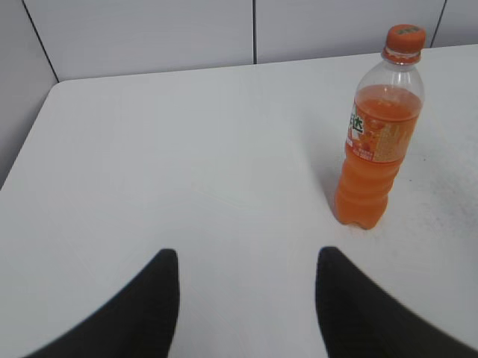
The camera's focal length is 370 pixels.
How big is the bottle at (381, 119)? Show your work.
Real size ≈ 22.1 cm
Edge pixels: (347, 223), (413, 25)
Size in the image = sqrt((413 - 347)^2 + (223 - 25)^2) = 209 px
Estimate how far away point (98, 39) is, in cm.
68.6
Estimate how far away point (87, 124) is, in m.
0.605
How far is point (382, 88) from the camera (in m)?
0.322
